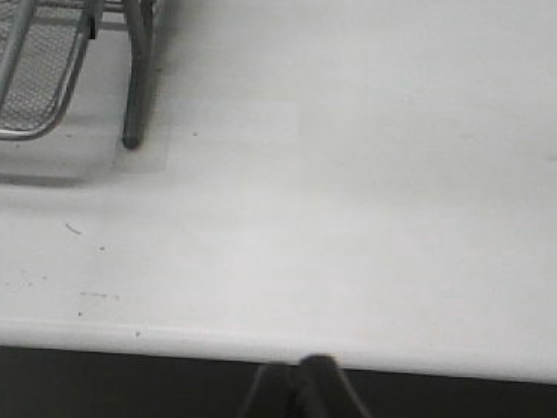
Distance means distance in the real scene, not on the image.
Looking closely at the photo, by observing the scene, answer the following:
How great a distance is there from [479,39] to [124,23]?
0.726 ft

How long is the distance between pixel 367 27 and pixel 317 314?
194mm

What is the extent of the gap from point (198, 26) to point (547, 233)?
24.5 centimetres

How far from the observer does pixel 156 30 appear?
47.0 cm

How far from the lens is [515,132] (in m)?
0.429

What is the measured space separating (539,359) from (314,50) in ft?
0.736

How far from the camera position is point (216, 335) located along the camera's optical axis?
376 mm

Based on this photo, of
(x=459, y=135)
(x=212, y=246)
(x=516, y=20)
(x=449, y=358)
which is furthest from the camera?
(x=516, y=20)

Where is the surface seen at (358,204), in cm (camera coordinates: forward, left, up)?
(40.9, -4.4, 0.2)

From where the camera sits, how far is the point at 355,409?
94 millimetres

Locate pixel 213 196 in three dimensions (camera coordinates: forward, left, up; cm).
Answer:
(41.3, 3.6, 0.7)

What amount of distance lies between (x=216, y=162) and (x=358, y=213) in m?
0.086

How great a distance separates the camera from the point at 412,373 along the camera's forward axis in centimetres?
37.2

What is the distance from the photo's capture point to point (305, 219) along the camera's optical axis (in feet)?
1.330

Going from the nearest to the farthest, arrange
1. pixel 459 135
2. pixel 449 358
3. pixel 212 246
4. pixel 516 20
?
pixel 449 358, pixel 212 246, pixel 459 135, pixel 516 20

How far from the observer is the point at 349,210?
0.407m

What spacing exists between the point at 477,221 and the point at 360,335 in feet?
0.305

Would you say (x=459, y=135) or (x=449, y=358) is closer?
(x=449, y=358)

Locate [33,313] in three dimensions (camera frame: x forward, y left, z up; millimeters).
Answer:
(383, 125, -53)

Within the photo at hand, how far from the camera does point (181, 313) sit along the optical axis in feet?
1.252

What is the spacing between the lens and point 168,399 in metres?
0.893

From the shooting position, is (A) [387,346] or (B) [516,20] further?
(B) [516,20]

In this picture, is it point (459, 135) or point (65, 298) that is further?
point (459, 135)
